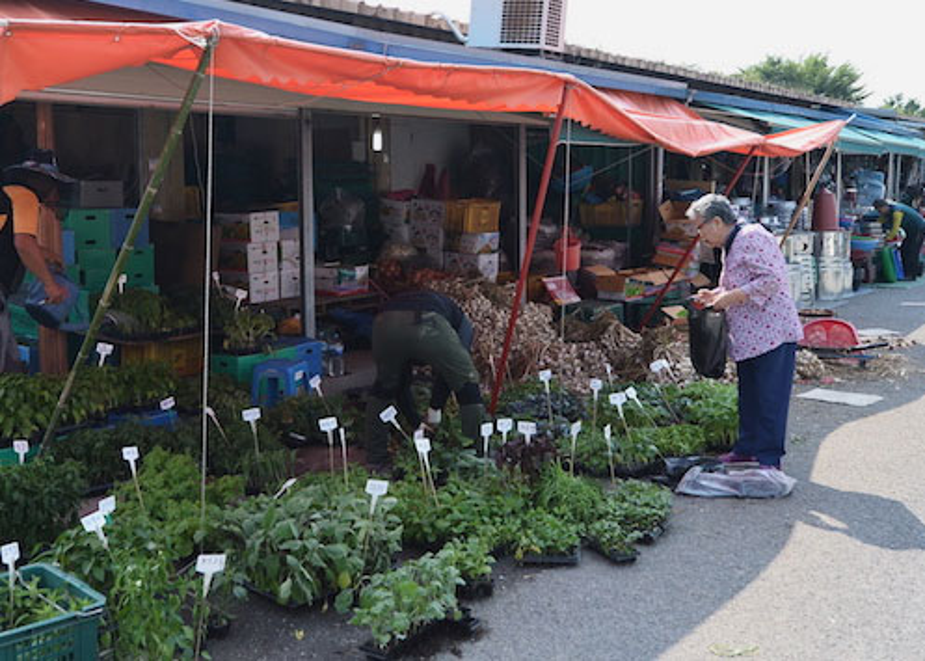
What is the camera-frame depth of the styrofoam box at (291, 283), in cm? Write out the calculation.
Edge pixels: (289, 269), (289, 298)
Real size across the view ≈ 26.3 cm
Apparent size = 298 − 269 = 29 px
Focal length ≈ 1000 px
Distance from the camera = focal length × real size / apparent size = 1000 × 26.3 / 29 = 906.9 cm
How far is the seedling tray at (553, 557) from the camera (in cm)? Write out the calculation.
Edge pixels: (518, 563), (579, 555)
Real size across the view ≈ 32.6 cm
Apparent size = √((579 − 518)² + (563 − 555)²) = 62 px
Distance from the camera = focal length × real size / apparent size = 1000 × 32.6 / 62 = 525.8 cm
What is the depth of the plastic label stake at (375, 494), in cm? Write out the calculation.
Edge pixels: (377, 478), (371, 516)
Real size across the view ≈ 17.6 cm
Apparent size = √((377 − 371)² + (516 − 478)²) = 38 px
Distance from the camera = focal length × real size / apparent size = 1000 × 17.6 / 38 = 463.2 cm
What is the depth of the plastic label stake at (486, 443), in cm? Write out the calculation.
Edge pixels: (486, 422), (486, 459)
Real size across the view ≈ 22.0 cm
Apparent size = 459 − 422 = 37 px
Distance from the camera = focal length × real size / apparent size = 1000 × 22.0 / 37 = 594.6 cm
